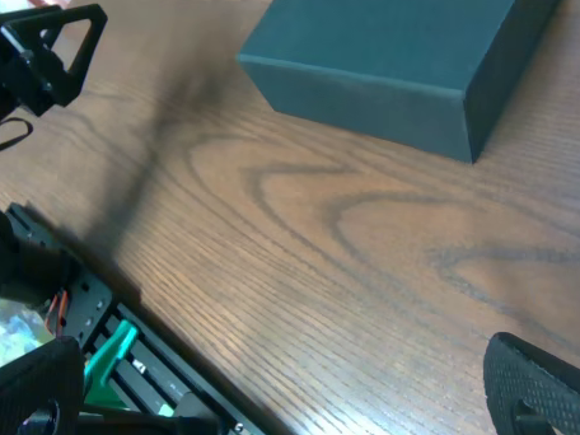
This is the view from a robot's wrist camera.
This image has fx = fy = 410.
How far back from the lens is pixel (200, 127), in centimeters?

About 47.0 cm from the camera.

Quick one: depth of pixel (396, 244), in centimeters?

Its depth is about 31.2 cm.

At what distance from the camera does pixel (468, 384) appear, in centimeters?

Pixel (468, 384) sits about 25.5 cm away.

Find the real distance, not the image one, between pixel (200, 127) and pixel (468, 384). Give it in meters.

Approximately 0.365 m.

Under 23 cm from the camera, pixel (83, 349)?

no

